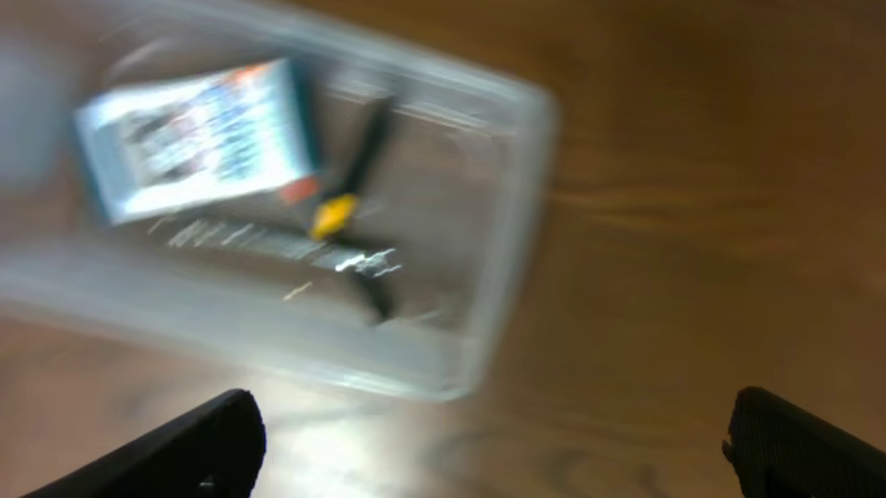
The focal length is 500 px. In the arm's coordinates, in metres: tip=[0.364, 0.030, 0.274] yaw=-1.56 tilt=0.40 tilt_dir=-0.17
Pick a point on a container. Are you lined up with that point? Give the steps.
Container: pixel (103, 31)
Spot straight below the gripper: (458, 281)
Gap right in the image ~ -0.252 m
Gap up in the image ~ 0.177 m
Image right, in the arm's axes = (cos(yaw), sin(yaw)) = (cos(-1.56), sin(-1.56)) = (0.011, -1.000)
Image up, in the arm's axes = (-sin(yaw), cos(yaw)) = (1.000, 0.011)
Move = gap right * image right + gap up * image up = -0.252 * (0.011, -1.000) + 0.177 * (1.000, 0.011) = (0.174, 0.254) m
New position = tip + move = (0.364, 0.030) + (0.174, 0.254) = (0.538, 0.284) m
Length of the move = sqrt(0.174**2 + 0.254**2) = 0.308 m
Lined up (within 0.02 m)? 0.308 >= 0.02, so no
